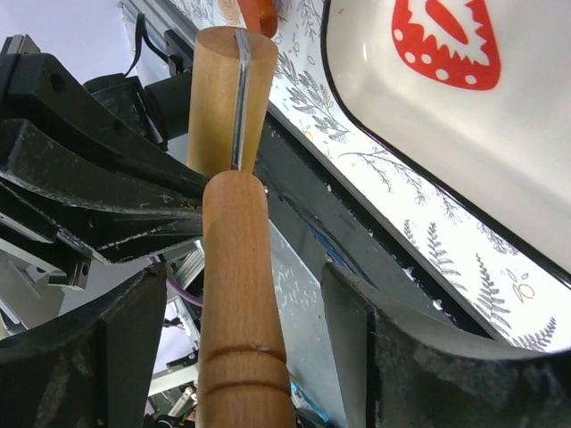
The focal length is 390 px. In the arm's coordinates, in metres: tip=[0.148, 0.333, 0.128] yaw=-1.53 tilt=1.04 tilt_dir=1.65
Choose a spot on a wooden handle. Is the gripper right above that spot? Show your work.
Wooden handle: at (244, 378)
Going straight down, the gripper lands at: (458, 156)
Offset right in the picture ~ 0.040 m, after correcting for the viewing angle (in raw pixels, the point is left of the landing spot)
Offset up in the picture ~ 0.015 m, after correcting for the viewing angle (in raw pixels, the point is below the landing spot)
Picture right, in the arm's axes = (cos(yaw), sin(yaw)) = (cos(-1.53), sin(-1.53)) = (0.041, -0.999)
Picture up, in the arm's axes = (-sin(yaw), cos(yaw)) = (0.999, 0.041)
Move = offset right * picture right + offset up * picture up = 0.040 * (0.041, -0.999) + 0.015 * (0.999, 0.041) = (0.017, -0.039) m
Goal = tip + move = (0.148, 0.333) + (0.017, -0.039) = (0.165, 0.294) m
Length of the move = sqrt(0.017**2 + (-0.039)**2) = 0.043 m
Lined up (within 0.02 m)? 0.043 >= 0.02, so no
